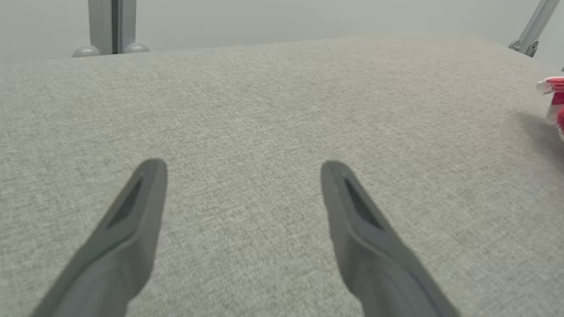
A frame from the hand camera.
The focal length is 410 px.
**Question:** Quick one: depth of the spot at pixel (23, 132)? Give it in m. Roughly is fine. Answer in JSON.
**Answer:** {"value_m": 0.18}

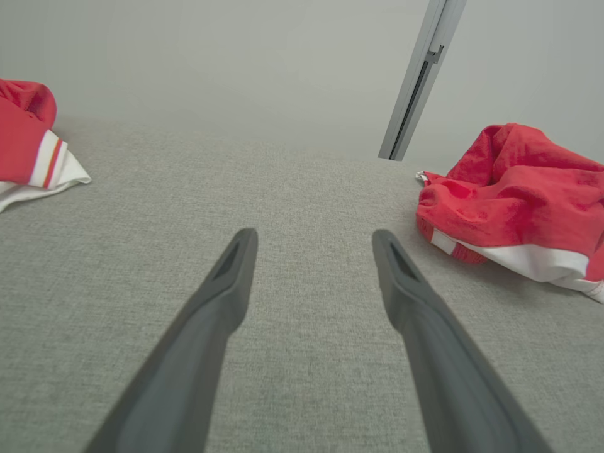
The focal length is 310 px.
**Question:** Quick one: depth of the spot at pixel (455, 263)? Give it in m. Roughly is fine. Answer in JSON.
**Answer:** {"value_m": 0.25}

